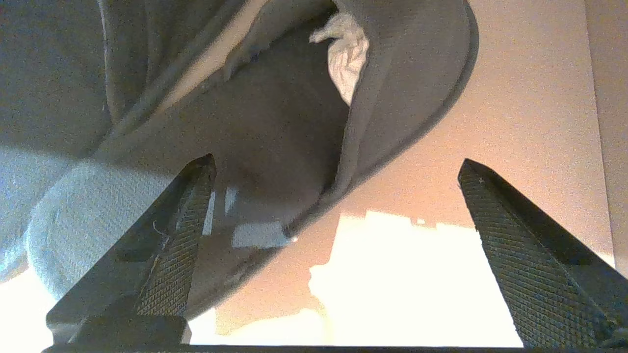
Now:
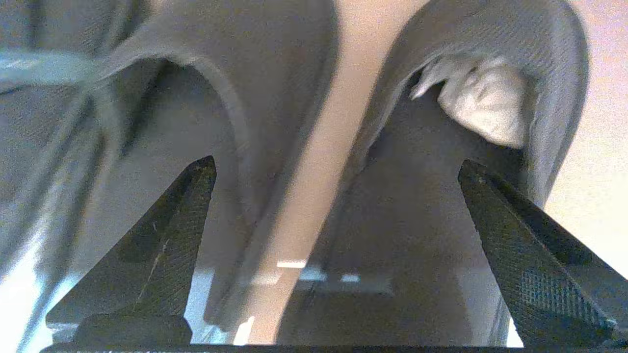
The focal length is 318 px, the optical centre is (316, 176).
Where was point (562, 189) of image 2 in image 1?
[411, 159]
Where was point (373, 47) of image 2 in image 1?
out of view
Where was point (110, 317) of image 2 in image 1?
on the gripper
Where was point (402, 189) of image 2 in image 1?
[275, 123]
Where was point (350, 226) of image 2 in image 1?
[215, 144]
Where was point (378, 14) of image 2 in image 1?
out of view
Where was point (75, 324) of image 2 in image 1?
on the gripper
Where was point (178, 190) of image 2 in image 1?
on the gripper
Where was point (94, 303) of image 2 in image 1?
on the gripper
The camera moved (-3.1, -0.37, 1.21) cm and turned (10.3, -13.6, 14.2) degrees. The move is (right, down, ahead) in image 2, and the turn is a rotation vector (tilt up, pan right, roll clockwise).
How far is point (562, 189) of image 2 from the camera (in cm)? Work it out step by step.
Match in image 1: (411, 159)
Lens distortion: small
Corrected for the turn = (411, 159) rotated by (-10.3, 13.6, -14.2) degrees = (500, 182)
Disparity in x = 500 − 562 = -62 px
Pixels from centre = 500 − 316 = 184 px
Depth = (focal length × move right − pixels from centre × move ahead) / disparity = (318 × (-3.1) − 184 × 1.21) / (-62) = (-985.8 − 222.64) / (-62) = -1208.44 / (-62) = 19.5 cm
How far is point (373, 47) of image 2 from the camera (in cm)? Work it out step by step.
Match in image 1: out of view, so can't triangulate
Depth ≈ 22.7 cm
